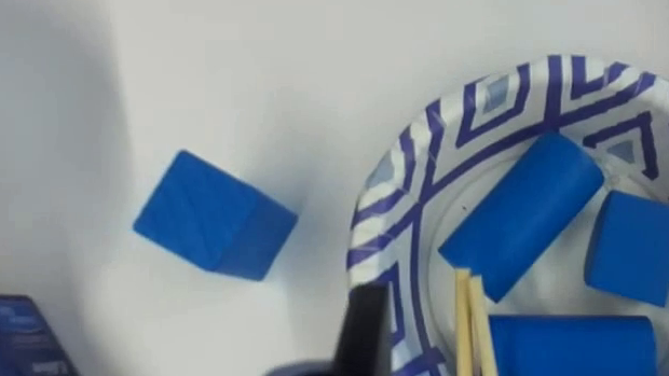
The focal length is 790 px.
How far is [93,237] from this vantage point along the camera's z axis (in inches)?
12.29

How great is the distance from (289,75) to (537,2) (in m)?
0.100

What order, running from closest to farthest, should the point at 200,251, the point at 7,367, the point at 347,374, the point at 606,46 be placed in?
the point at 347,374 → the point at 200,251 → the point at 7,367 → the point at 606,46

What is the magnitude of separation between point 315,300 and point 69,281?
0.300ft

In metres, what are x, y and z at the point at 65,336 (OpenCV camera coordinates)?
(-0.098, 0.055, 0.308)

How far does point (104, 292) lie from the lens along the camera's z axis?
0.308 metres

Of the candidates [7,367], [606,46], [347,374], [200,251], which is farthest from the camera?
[606,46]

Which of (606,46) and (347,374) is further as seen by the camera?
(606,46)

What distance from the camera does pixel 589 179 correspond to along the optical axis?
26.7 centimetres

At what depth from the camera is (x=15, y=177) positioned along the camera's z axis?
0.320 m

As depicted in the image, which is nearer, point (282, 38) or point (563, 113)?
point (563, 113)

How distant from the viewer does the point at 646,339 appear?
0.819 ft

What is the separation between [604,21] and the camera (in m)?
0.300

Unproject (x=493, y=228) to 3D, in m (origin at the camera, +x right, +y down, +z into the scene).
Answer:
(0.054, 0.014, 0.266)

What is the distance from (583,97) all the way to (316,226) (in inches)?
4.31

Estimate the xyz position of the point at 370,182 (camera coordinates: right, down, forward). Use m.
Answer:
(0.012, -0.002, 0.258)

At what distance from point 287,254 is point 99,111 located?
91 mm

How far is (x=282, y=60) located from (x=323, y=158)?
0.042 m

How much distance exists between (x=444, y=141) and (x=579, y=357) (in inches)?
3.35

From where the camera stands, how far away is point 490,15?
0.306 meters

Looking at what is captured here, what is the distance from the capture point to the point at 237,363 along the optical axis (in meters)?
0.298

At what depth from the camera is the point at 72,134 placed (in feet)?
1.048

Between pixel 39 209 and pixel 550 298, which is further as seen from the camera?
pixel 39 209
